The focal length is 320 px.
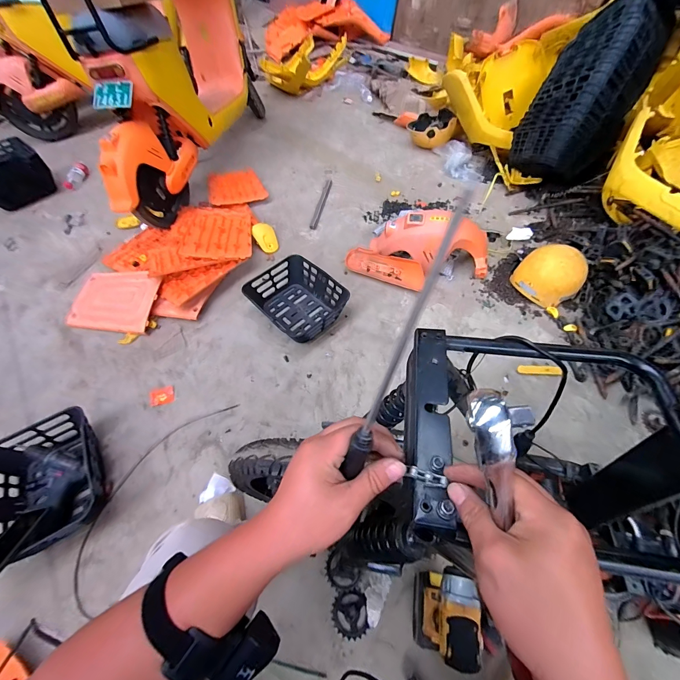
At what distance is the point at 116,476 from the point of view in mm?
906

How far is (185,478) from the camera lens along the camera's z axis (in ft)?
2.888

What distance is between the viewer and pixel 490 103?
59.57 inches

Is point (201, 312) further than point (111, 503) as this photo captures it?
Yes

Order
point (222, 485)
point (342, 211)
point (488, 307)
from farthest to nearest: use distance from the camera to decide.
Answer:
1. point (342, 211)
2. point (488, 307)
3. point (222, 485)

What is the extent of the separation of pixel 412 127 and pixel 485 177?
509mm

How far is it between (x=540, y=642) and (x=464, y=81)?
1857 millimetres

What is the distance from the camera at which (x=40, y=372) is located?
1.097 metres

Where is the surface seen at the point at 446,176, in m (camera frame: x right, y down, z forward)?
(0.522, -0.808, 1.568)

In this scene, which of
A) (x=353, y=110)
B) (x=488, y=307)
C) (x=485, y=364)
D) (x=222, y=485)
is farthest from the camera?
(x=353, y=110)

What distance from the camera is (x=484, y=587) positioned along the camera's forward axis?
0.215 meters

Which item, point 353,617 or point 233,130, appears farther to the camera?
point 233,130

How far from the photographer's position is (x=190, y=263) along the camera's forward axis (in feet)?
4.079

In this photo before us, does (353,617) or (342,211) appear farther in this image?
(342,211)

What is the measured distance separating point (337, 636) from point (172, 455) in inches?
23.05

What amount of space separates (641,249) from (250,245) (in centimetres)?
134.2

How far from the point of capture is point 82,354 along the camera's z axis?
1.129 metres

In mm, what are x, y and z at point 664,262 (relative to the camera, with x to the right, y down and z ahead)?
(982, -238, 980)

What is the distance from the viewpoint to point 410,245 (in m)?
1.173

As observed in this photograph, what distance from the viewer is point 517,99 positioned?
149.2 centimetres

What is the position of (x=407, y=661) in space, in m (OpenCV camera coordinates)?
(0.137, 0.659, 0.690)

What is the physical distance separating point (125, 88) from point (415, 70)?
174.8 cm

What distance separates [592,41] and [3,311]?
2512 millimetres
